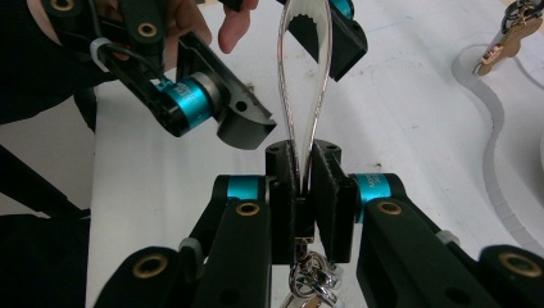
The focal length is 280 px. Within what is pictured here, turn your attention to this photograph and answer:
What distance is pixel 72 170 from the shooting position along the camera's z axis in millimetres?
1078

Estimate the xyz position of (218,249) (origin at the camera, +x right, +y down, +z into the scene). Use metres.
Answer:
(-0.010, 0.019, 0.055)

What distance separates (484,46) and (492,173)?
152 millimetres

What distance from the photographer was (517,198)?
20.9 centimetres

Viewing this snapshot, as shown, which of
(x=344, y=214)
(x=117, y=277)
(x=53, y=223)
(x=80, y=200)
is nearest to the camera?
(x=117, y=277)

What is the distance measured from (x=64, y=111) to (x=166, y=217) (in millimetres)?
1322

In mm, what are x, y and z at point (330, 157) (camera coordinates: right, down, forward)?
(19, 1, 92)

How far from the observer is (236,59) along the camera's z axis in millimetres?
333

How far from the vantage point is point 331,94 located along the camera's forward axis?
0.962ft

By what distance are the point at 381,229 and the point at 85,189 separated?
1215 mm

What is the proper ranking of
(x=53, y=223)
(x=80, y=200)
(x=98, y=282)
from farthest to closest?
1. (x=80, y=200)
2. (x=53, y=223)
3. (x=98, y=282)

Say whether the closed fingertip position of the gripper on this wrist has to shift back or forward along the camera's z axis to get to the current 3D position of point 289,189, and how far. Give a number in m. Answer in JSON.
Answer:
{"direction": "back", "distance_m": 0.034}

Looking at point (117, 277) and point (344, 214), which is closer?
point (117, 277)

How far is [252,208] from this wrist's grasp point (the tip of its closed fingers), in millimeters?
46

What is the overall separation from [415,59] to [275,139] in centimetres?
18.4

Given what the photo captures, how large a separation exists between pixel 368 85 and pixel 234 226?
0.897ft

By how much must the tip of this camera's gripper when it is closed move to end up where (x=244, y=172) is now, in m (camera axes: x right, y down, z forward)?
(-0.034, 0.011, 0.143)

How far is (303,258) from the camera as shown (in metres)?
0.10

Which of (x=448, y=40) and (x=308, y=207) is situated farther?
(x=448, y=40)

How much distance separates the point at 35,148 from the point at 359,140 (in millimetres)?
1383

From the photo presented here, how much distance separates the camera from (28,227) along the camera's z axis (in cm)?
29.5

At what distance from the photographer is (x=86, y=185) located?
1040 millimetres

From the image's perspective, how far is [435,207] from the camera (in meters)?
0.23

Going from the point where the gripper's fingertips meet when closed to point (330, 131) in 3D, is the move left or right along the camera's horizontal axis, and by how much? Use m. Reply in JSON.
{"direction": "right", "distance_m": 0.048}

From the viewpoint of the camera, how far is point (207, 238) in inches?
2.92

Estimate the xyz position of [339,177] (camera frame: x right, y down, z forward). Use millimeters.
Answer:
(19, 7, 80)

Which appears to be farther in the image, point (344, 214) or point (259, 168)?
point (259, 168)
